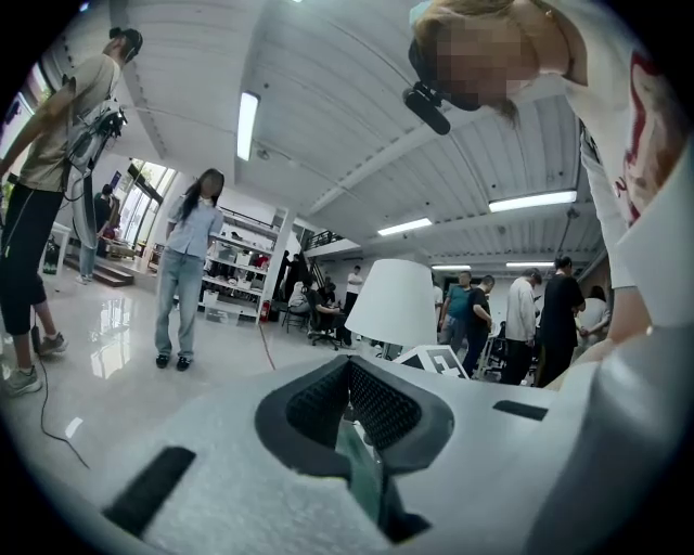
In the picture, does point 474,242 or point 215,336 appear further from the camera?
point 474,242

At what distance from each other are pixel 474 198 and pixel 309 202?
358.7cm

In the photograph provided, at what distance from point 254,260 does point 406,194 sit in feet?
13.679

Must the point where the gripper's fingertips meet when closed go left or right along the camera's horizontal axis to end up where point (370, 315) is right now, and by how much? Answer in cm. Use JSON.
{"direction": "right", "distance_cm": 3.5}

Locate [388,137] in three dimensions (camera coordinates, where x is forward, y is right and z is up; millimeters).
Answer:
(1735, 529, 1832)

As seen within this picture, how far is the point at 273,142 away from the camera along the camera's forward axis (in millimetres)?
2078

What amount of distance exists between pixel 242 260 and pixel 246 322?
1.270m

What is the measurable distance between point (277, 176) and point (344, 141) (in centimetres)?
179.1

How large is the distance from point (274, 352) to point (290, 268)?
13.331 ft

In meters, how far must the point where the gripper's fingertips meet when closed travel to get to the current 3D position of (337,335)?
3.509

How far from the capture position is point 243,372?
134.2 cm

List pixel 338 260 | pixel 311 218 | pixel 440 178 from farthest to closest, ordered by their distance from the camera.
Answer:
pixel 338 260 → pixel 311 218 → pixel 440 178

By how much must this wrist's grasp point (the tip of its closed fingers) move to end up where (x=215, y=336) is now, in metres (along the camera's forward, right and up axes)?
(1.753, -1.887, -0.800)

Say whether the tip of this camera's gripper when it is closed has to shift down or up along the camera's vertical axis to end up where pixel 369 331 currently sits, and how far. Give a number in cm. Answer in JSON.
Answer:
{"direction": "down", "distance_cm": 5.2}

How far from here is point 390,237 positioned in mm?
4552

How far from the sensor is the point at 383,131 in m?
1.673

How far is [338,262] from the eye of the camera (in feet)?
21.856

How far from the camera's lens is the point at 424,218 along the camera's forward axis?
2.670 meters

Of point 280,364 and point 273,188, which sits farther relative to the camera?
point 273,188

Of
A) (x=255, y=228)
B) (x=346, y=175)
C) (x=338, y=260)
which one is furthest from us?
(x=338, y=260)

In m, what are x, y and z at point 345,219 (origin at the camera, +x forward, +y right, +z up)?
(4.382, -0.083, 1.576)

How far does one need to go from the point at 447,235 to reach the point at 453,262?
143.1 cm

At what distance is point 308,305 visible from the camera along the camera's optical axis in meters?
3.095

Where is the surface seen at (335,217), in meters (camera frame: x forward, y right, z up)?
(4.351, -0.351, 1.630)

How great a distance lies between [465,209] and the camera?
2.663 m

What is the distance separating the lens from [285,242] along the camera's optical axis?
381.2cm
